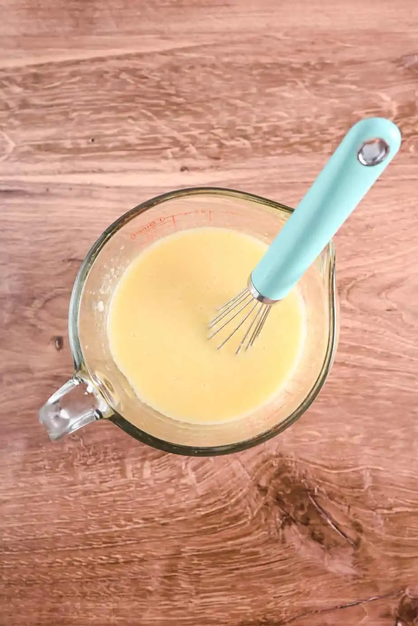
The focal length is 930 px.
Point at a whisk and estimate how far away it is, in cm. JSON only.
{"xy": [310, 226], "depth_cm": 40.6}
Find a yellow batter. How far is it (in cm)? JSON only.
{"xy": [181, 329], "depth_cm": 57.0}
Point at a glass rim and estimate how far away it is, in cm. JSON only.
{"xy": [91, 376], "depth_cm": 52.8}
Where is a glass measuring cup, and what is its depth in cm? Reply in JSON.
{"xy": [109, 381], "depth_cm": 55.4}
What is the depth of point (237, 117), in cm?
61.7
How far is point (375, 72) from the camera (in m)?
0.624
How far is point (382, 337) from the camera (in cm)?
60.0
